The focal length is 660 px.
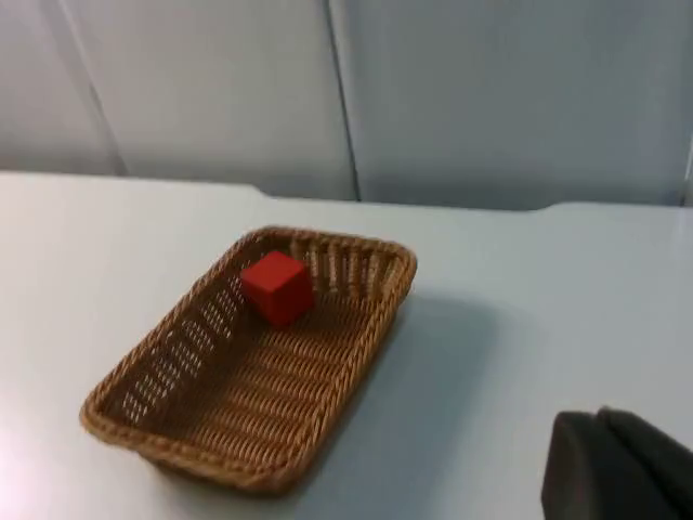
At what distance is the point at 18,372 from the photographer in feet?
2.15

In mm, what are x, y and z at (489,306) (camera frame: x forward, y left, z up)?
(657, -144, -27)

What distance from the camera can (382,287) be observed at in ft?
2.13

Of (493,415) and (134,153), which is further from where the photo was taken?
(134,153)

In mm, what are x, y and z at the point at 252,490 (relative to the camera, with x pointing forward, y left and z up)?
(466, 65, -149)

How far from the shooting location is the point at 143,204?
92.3 cm

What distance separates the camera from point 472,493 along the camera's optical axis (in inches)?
19.10

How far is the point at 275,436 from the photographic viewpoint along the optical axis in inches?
21.27

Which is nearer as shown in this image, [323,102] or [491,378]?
[491,378]

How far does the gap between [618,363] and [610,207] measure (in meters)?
0.27

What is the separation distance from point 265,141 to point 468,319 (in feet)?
1.37

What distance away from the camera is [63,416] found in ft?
1.97

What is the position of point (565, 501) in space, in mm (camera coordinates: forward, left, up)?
(110, -36, -37)

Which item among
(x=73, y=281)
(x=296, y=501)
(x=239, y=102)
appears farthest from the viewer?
(x=239, y=102)

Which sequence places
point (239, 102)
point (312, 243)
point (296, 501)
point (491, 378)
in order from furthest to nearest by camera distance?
point (239, 102), point (312, 243), point (491, 378), point (296, 501)

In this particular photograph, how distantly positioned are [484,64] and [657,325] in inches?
13.45

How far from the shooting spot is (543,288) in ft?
2.20

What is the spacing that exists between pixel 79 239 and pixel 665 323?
0.69 meters

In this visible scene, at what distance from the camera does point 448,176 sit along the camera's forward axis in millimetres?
850

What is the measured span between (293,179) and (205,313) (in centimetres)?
35.3

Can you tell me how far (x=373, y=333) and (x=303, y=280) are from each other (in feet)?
0.38

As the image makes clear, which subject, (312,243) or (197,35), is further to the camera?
(197,35)

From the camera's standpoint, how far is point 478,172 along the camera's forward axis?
0.83 m
